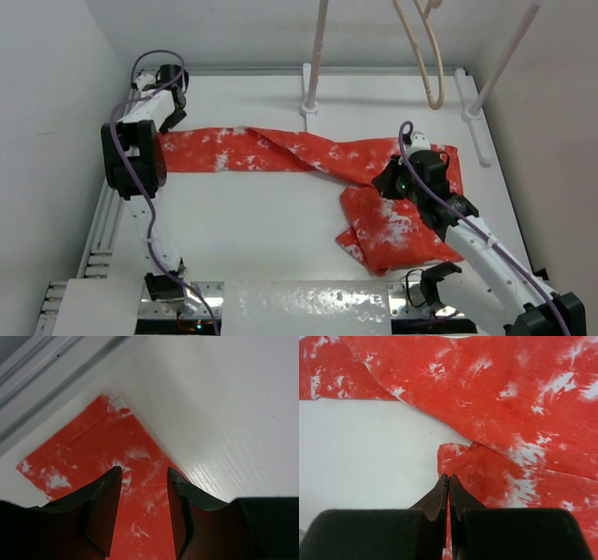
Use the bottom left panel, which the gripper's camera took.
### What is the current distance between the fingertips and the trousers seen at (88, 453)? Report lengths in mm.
78 mm

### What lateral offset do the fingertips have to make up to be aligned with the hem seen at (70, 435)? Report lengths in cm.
7.7 cm left

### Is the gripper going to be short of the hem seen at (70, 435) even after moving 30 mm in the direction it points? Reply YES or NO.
YES

